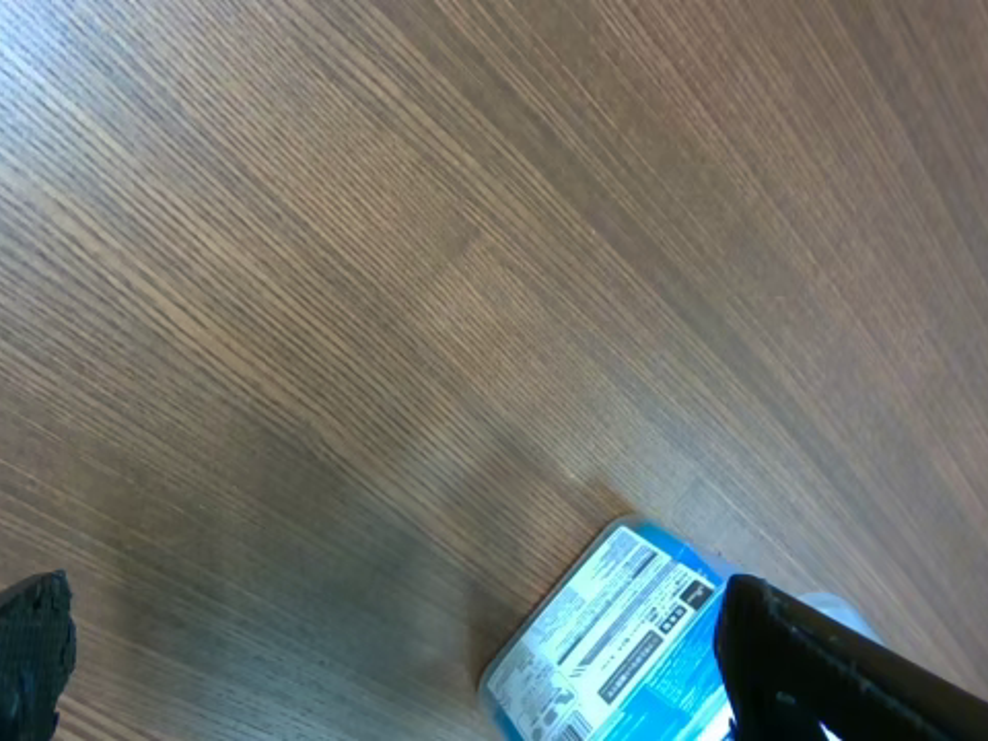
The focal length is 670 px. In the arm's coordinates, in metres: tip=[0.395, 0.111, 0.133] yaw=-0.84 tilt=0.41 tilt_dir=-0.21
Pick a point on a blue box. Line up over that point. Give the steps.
Blue box: at (614, 639)
Spot straight below the gripper: (255, 383)
Offset right in the image ≈ 0.133 m
Offset up in the image ≈ -0.107 m
Image right, in the arm's axes = (cos(yaw), sin(yaw)) = (cos(-0.84), sin(-0.84)) = (0.667, -0.745)
Image up, in the arm's axes = (-sin(yaw), cos(yaw)) = (0.745, 0.667)
Move = offset right * image right + offset up * image up = 0.133 * (0.667, -0.745) + (-0.107) * (0.745, 0.667) = (0.009, -0.170) m
New position = tip + move = (0.395, 0.111) + (0.009, -0.170) = (0.404, -0.059) m
Distance to move = sqrt(0.009^2 + (-0.170)^2) = 0.170 m
Lined up to begin with (within 0.02 m)? 0.170 >= 0.02, so no
